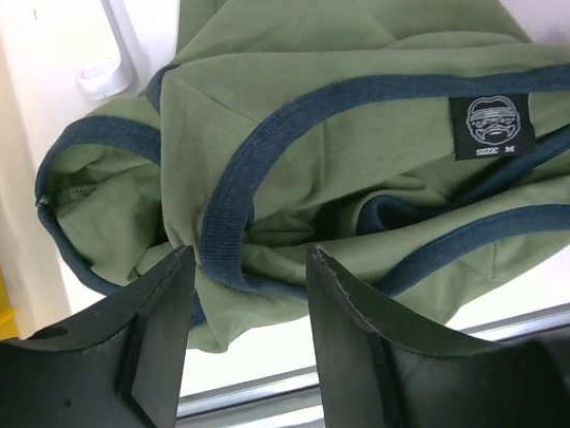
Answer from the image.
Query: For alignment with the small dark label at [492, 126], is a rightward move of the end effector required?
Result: yes
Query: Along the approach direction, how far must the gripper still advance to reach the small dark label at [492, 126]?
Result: About 83 millimeters.
